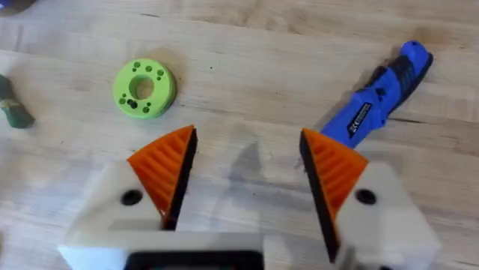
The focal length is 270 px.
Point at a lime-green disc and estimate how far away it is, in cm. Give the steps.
Pixel: (140, 70)
Endpoints: (122, 110), (166, 67)
Apparent size = √((166 - 122)² + (110 - 67)²) = 62 px
Real size ≈ 8.9 cm
Depth = focal length × real size / apparent size = 270 × 8.9 / 62 = 38.8 cm
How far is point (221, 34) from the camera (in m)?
0.415
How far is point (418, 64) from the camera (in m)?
0.349
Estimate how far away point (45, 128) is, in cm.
42.3
